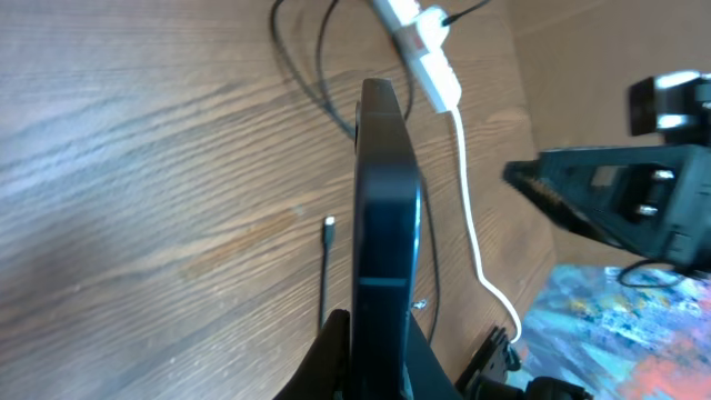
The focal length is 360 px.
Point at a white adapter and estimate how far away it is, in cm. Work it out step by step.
Pixel: (413, 26)
Opposite edges: (405, 59), (446, 35)
Span in the image = sqrt((446 - 405)**2 + (59 - 35)**2) = 48 px
Real span ~ 6.5 cm
Distance from the camera = focal length * real span / span in the image = 360 * 6.5 / 48 = 48.8 cm
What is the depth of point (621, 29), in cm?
72.4
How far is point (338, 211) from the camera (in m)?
0.416
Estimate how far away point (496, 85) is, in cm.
76.2
